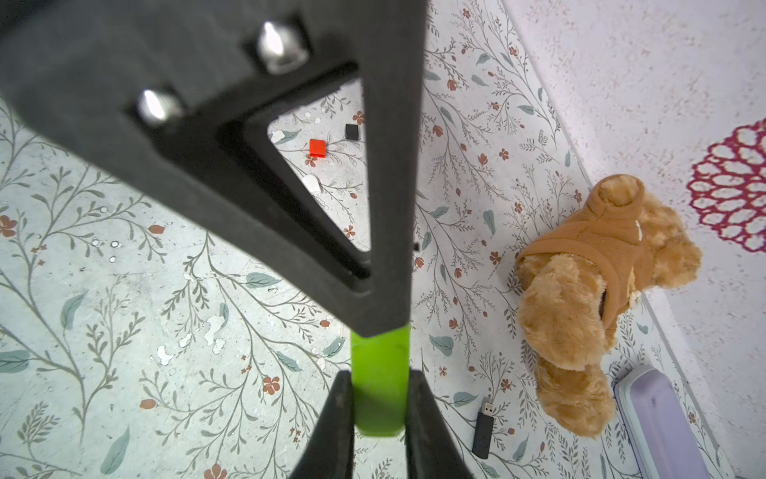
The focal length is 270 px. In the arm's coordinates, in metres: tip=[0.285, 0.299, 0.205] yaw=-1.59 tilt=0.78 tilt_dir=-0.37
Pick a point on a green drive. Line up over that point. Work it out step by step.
Green drive: pixel (380, 353)
Where the gripper would land: (381, 387)
Offset right in the picture ~ -0.006 m
Offset up in the picture ~ 0.013 m
Picture right, in the arm's axes = (cos(yaw), sin(yaw)) = (cos(-1.59), sin(-1.59)) = (-0.019, -1.000)
Picture up, in the arm's axes = (-sin(yaw), cos(yaw)) = (1.000, -0.019)
Move = offset right * picture right + offset up * picture up = -0.006 * (-0.019, -1.000) + 0.013 * (1.000, -0.019) = (0.013, 0.006) m
New position = tip + move = (0.285, 0.299) + (0.013, 0.006) = (0.298, 0.305) m
Length of the move = sqrt(0.013**2 + 0.006**2) = 0.014 m
Already lined up (within 0.02 m)? 0.014 < 0.02, so yes
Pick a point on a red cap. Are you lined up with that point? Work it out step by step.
Red cap: pixel (318, 148)
Where the gripper would land: (381, 387)
Offset right in the picture ~ -0.017 m
Offset up in the picture ~ 0.185 m
Picture right, in the arm's axes = (cos(yaw), sin(yaw)) = (cos(-1.59), sin(-1.59)) = (-0.019, -1.000)
Picture up, in the arm's axes = (-sin(yaw), cos(yaw)) = (1.000, -0.019)
Move = offset right * picture right + offset up * picture up = -0.017 * (-0.019, -1.000) + 0.185 * (1.000, -0.019) = (0.185, 0.013) m
New position = tip + move = (0.285, 0.299) + (0.185, 0.013) = (0.470, 0.312) m
Length of the move = sqrt(0.185**2 + 0.013**2) = 0.185 m
Lined up (within 0.02 m)? 0.185 >= 0.02, so no
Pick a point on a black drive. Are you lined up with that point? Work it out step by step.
Black drive: pixel (482, 428)
Where the gripper would land: (381, 387)
Offset right in the picture ~ 0.180 m
Offset up in the picture ~ -0.091 m
Picture right, in the arm's axes = (cos(yaw), sin(yaw)) = (cos(-1.59), sin(-1.59)) = (-0.019, -1.000)
Picture up, in the arm's axes = (-sin(yaw), cos(yaw)) = (1.000, -0.019)
Move = offset right * picture right + offset up * picture up = 0.180 * (-0.019, -1.000) + (-0.091) * (1.000, -0.019) = (-0.094, -0.178) m
New position = tip + move = (0.285, 0.299) + (-0.094, -0.178) = (0.191, 0.121) m
Length of the move = sqrt((-0.094)**2 + (-0.178)**2) = 0.201 m
Lined up (within 0.02 m)? 0.201 >= 0.02, so no
